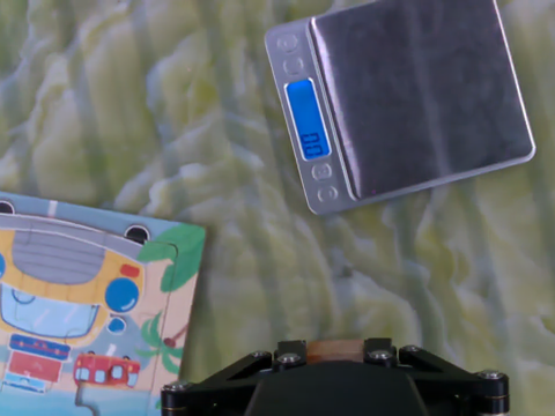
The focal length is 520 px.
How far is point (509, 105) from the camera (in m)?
0.285
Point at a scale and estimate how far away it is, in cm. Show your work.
Position in the image: (394, 74)
Edge pixels: (287, 124), (512, 64)
Size in pixels = √((512 − 287)² + (124 − 64)²) = 233 px
Physical size ≈ 12.7 cm
Distance from the camera = focal length × physical size ÷ size in pixels = 520 × 12.7 ÷ 233 = 28.3 cm
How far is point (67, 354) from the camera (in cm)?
29.2
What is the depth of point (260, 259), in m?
0.298
